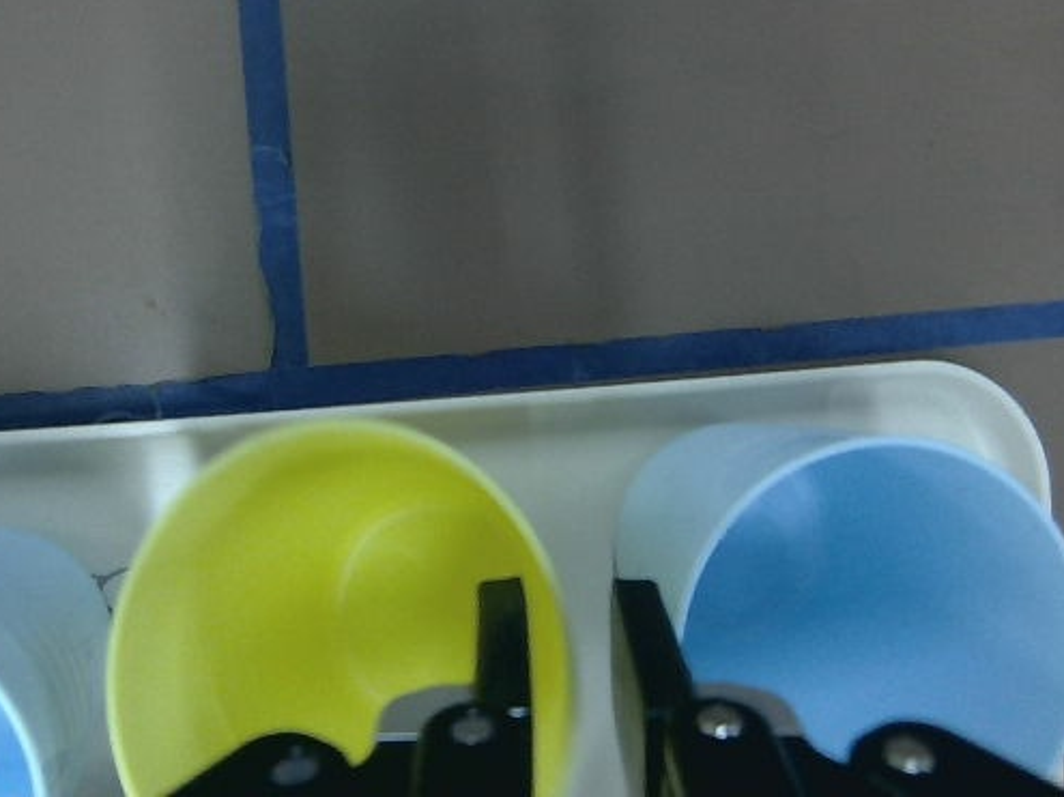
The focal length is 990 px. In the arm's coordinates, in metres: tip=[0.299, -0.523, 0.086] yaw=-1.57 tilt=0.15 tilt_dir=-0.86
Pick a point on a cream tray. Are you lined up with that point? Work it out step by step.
Cream tray: at (446, 424)
Spot straight below the gripper: (561, 627)
Error right in the image ≈ -0.014 m
Error up in the image ≈ 0.023 m
Image right, in the arm's axes = (cos(yaw), sin(yaw)) = (cos(-1.57), sin(-1.57)) = (0.001, -1.000)
Image up, in the arm's axes = (-sin(yaw), cos(yaw)) = (1.000, 0.001)
Move = error right × image right + error up × image up = -0.014 × (0.001, -1.000) + 0.023 × (1.000, 0.001) = (0.023, 0.014) m
Goal = tip + move = (0.299, -0.523) + (0.023, 0.014) = (0.322, -0.509) m
Length of the move = √(0.023² + 0.014²) = 0.027 m
Lined up (within 0.02 m)? 0.027 ≥ 0.02, so no
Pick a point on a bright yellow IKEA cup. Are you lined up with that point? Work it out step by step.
Bright yellow IKEA cup: at (314, 628)
Spot straight below the gripper: (561, 627)
Error right in the image ≈ -0.044 m
Error up in the image ≈ -0.014 m
Image right, in the arm's axes = (cos(yaw), sin(yaw)) = (cos(-1.57), sin(-1.57)) = (0.001, -1.000)
Image up, in the arm's axes = (-sin(yaw), cos(yaw)) = (1.000, 0.001)
Move = error right × image right + error up × image up = -0.044 × (0.001, -1.000) + (-0.014) × (1.000, 0.001) = (-0.014, 0.044) m
Goal = tip + move = (0.299, -0.523) + (-0.014, 0.044) = (0.285, -0.479) m
Length of the move = √((-0.014)² + 0.044²) = 0.046 m
Lined up (within 0.02 m)? 0.046 ≥ 0.02, so no
